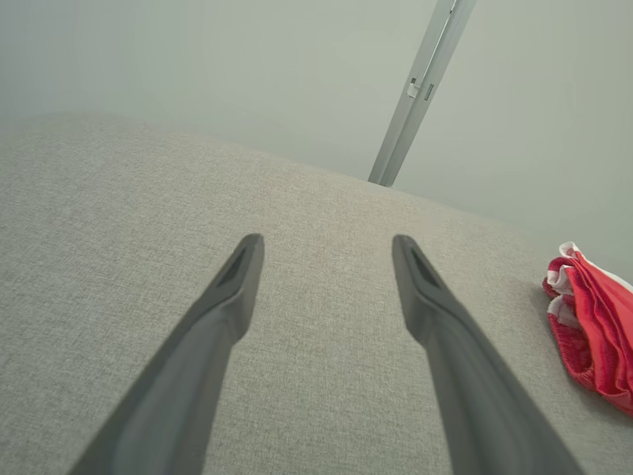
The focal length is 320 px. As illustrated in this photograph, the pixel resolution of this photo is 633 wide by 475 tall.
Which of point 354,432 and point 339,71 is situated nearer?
point 354,432

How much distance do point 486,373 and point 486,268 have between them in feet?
1.106

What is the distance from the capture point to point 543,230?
0.870 metres

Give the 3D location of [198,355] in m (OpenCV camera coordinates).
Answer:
(-0.025, 0.025, 0.068)

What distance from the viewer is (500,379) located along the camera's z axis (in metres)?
0.061

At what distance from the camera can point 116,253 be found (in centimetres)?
24.2

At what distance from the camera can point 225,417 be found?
0.596 feet

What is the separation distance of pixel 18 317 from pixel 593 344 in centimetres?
41.1

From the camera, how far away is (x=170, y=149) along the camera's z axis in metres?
0.401

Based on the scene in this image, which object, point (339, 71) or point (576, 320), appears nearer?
point (576, 320)

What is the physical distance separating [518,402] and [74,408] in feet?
0.673

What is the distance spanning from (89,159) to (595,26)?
36.42 inches

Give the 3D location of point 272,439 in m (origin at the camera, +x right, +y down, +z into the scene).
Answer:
(-0.024, 0.113, 0.180)

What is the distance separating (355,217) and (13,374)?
312 mm

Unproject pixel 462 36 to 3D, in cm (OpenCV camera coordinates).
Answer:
(30.5, -41.9, 63.7)

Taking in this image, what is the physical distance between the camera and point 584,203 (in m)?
0.821

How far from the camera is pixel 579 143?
739 mm

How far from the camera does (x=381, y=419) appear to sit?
0.201 m

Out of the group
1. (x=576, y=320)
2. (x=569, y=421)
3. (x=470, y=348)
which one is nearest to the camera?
(x=470, y=348)

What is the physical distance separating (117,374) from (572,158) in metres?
0.983

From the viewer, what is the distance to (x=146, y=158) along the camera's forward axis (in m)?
0.367

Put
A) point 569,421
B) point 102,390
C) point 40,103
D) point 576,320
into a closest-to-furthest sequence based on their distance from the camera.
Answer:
1. point 102,390
2. point 569,421
3. point 576,320
4. point 40,103

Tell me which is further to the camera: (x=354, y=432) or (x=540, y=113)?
(x=540, y=113)
